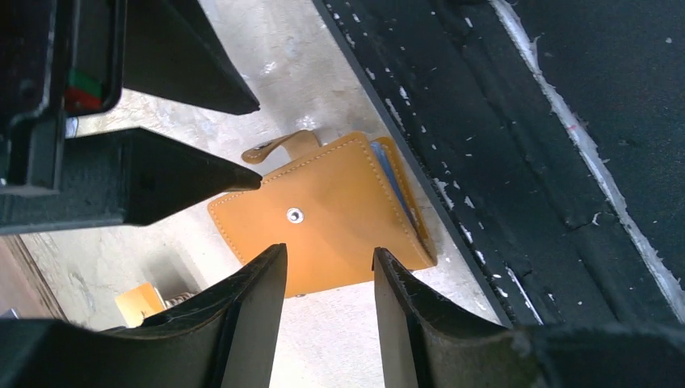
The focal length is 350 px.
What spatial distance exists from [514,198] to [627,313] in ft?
0.226

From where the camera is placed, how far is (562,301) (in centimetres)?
16.1

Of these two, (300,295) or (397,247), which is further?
(300,295)

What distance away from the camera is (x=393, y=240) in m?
0.168

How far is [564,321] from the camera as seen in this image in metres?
0.163

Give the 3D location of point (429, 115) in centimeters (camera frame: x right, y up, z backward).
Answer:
(3.8, 3.8, -16.4)

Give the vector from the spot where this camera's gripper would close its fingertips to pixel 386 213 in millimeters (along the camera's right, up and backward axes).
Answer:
(26, 17, -12)

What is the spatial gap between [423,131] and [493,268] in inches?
2.98

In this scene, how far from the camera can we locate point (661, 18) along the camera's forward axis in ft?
0.391

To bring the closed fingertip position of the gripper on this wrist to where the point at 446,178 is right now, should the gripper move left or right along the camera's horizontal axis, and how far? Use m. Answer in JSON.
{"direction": "right", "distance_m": 0.056}

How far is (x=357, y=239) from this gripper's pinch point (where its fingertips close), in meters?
0.028

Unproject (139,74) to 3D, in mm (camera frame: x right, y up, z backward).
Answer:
(-74, 44, -123)

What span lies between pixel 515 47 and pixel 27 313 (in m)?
0.521

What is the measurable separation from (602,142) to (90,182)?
6.71 inches

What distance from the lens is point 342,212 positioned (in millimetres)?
166

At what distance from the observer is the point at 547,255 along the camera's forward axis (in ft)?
0.520

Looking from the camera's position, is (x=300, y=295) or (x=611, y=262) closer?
(x=611, y=262)

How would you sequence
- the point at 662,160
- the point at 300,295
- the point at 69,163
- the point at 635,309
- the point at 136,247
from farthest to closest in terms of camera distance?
the point at 136,247, the point at 300,295, the point at 635,309, the point at 662,160, the point at 69,163

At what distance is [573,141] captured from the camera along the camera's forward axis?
0.140 meters

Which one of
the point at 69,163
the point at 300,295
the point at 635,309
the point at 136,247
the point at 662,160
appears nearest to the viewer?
the point at 69,163

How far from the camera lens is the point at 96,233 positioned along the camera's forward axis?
31.0 centimetres

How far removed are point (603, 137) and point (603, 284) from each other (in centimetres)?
6.6

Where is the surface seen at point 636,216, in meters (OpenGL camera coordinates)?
(0.115, -0.008, -0.137)

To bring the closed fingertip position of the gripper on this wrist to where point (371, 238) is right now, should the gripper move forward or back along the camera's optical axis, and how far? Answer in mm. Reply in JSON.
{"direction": "forward", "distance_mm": 22}

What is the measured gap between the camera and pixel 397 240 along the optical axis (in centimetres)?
16.7

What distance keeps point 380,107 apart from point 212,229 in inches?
5.90

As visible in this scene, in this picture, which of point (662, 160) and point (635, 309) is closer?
point (662, 160)
